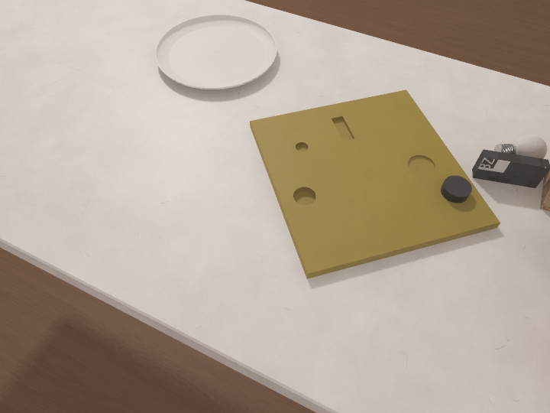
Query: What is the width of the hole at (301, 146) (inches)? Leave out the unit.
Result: 0.6
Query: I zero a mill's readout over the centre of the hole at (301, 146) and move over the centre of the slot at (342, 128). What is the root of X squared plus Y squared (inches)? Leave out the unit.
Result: 2.4
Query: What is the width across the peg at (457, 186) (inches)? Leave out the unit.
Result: 1.2
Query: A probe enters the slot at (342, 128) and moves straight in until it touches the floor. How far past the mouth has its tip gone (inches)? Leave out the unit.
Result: 0.2
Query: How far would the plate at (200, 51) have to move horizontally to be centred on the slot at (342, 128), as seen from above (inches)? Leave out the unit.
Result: 8.9
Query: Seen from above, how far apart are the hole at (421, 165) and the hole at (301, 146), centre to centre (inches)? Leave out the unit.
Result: 5.5
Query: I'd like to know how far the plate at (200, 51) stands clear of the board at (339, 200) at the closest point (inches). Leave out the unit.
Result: 2.6
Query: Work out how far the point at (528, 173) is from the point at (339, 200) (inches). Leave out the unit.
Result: 8.3
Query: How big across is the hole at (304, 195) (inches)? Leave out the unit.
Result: 1.0
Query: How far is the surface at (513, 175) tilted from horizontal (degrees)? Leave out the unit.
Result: 90
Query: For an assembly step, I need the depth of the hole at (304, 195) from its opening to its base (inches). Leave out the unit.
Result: 0.3
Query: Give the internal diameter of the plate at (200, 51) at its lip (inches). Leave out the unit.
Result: 6.6
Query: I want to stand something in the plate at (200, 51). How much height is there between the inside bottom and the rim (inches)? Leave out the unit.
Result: 0.4
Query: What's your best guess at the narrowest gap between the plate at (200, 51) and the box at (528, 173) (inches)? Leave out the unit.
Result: 11.5
